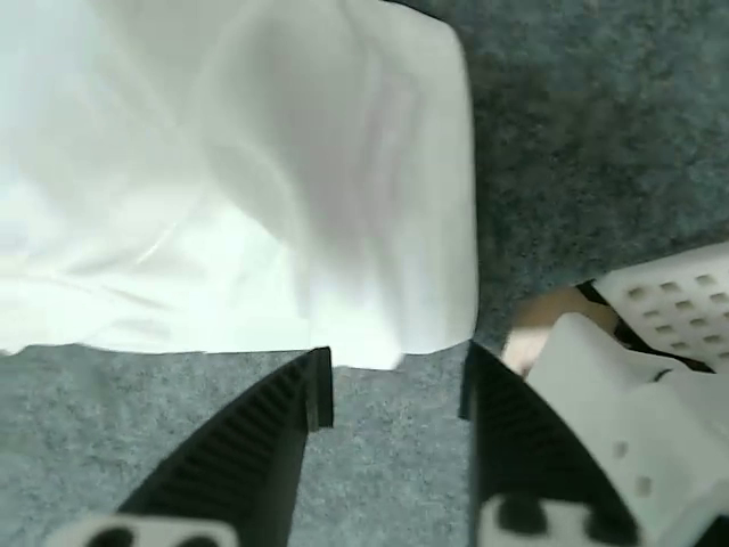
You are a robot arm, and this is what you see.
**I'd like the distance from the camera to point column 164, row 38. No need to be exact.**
That's 0.16 metres.

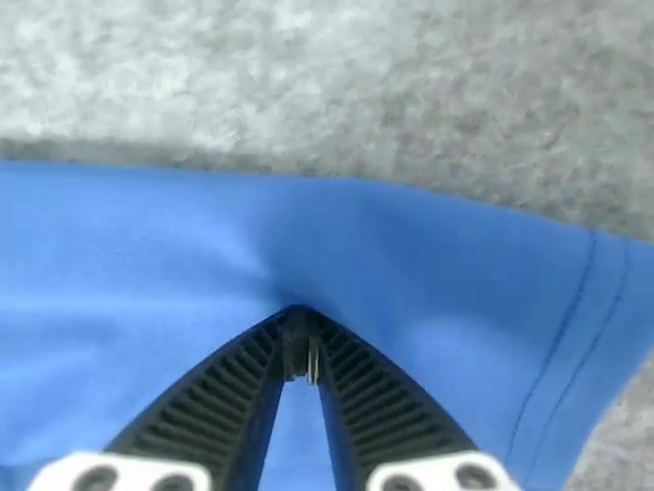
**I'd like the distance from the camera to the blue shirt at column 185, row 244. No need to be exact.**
That's 0.12 metres.

